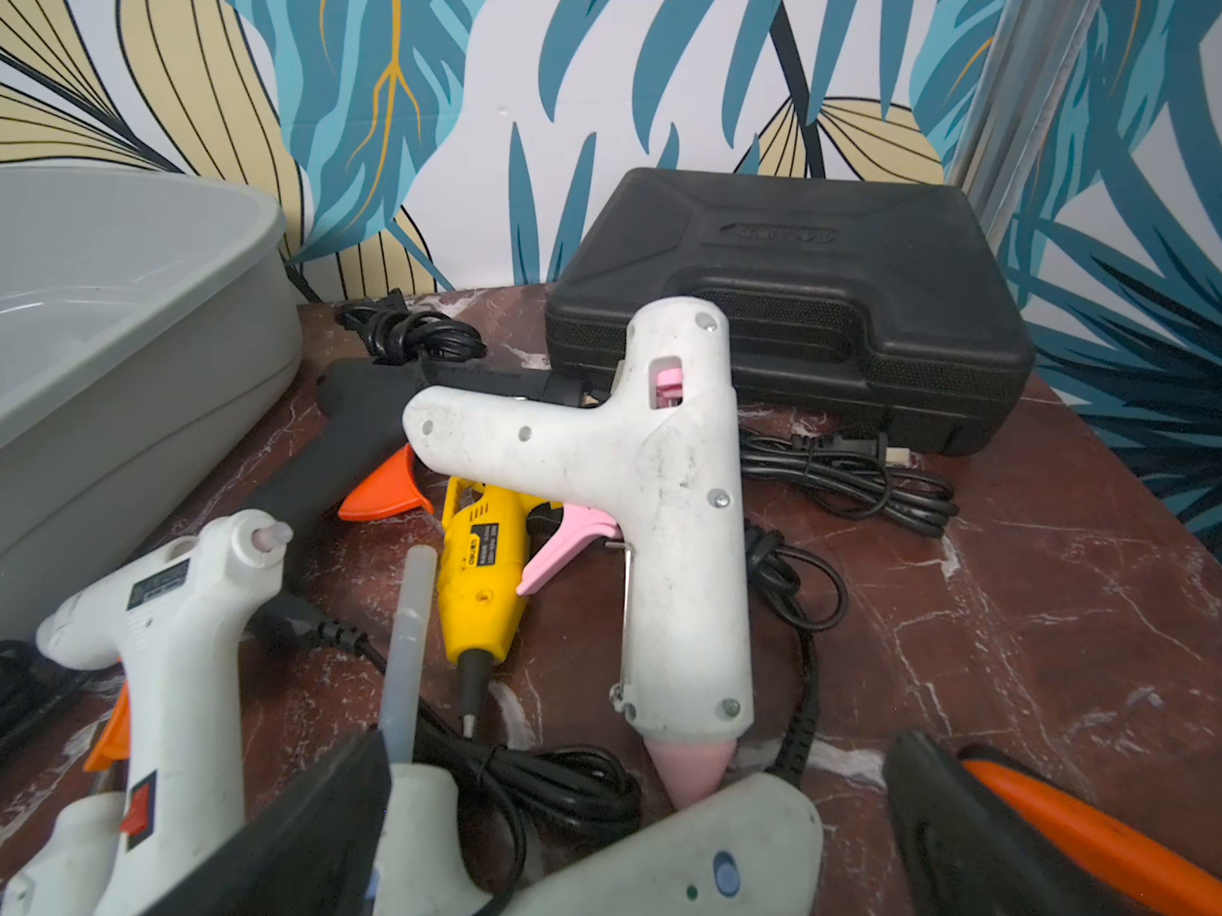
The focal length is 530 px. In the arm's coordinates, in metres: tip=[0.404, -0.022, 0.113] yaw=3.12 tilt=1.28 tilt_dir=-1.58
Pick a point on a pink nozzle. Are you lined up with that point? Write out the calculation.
Pink nozzle: pixel (693, 768)
Going straight down, the gripper lands at: (643, 867)
Gap right in the image ≈ 0.016 m
Gap up in the image ≈ 0.025 m
Image right, in the arm's axes = (cos(yaw), sin(yaw)) = (cos(3.12), sin(3.12)) = (-1.000, 0.022)
Image up, in the arm's axes = (-sin(yaw), cos(yaw)) = (-0.022, -1.000)
Move = gap right × image right + gap up × image up = 0.016 × (-1.000, 0.022) + 0.025 × (-0.022, -1.000) = (-0.017, -0.025) m
New position = tip + move = (0.404, -0.022) + (-0.017, -0.025) = (0.387, -0.047) m
Distance to move = √((-0.017)² + (-0.025)²) = 0.030 m
Lined up (within 0.02 m)? 0.030 ≥ 0.02, so no
